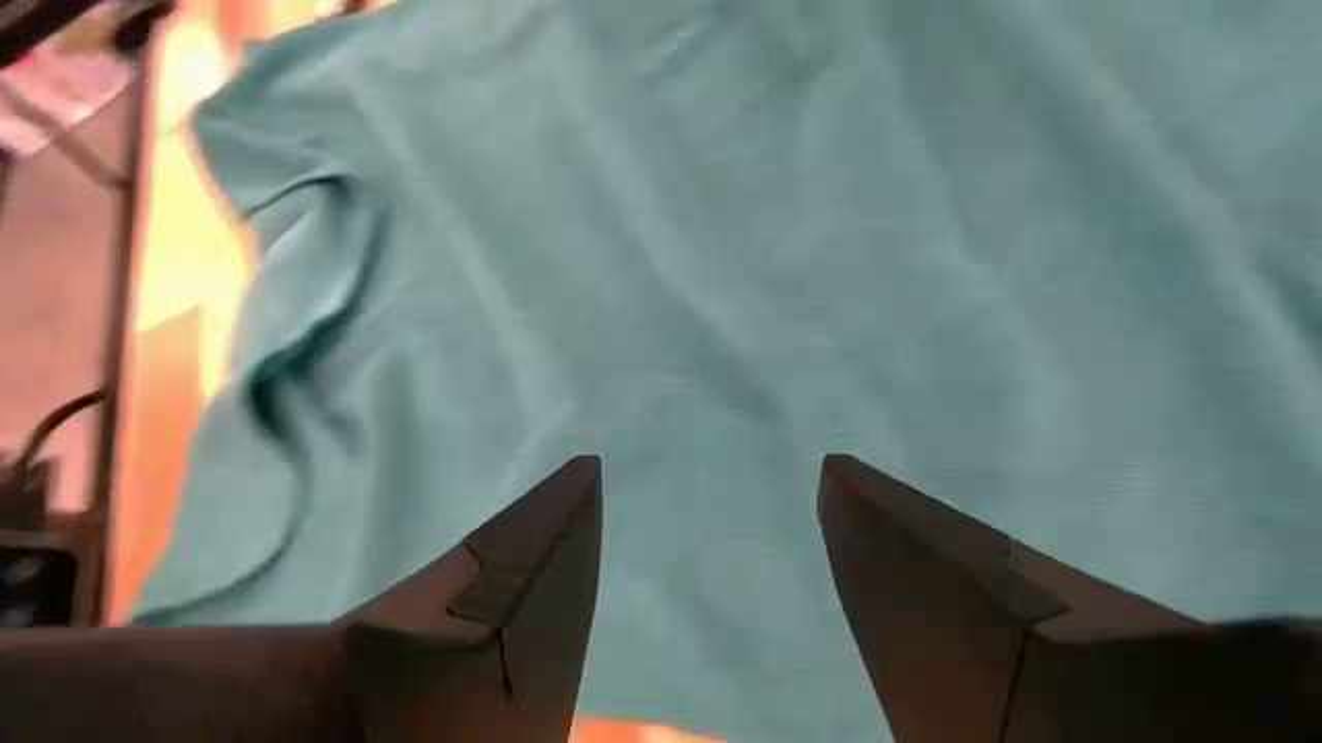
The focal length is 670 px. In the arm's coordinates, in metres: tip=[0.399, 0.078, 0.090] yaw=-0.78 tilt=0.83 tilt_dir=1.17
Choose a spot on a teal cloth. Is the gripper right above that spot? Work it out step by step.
Teal cloth: pixel (705, 238)
Where the gripper would land: (816, 557)
Gap right in the picture ≈ -0.028 m
Gap up in the picture ≈ 0.110 m
Picture right, in the arm's axes = (cos(yaw), sin(yaw)) = (cos(-0.78), sin(-0.78)) = (0.711, -0.703)
Picture up, in the arm's axes = (-sin(yaw), cos(yaw)) = (0.703, 0.711)
Move = gap right × picture right + gap up × picture up = -0.028 × (0.711, -0.703) + 0.110 × (0.703, 0.711) = (0.057, 0.098) m
Target = tip + move = (0.399, 0.078) + (0.057, 0.098) = (0.456, 0.176) m
Length of the move = √(0.057² + 0.098²) = 0.113 m
Lined up (within 0.02 m)? 0.113 ≥ 0.02, so no
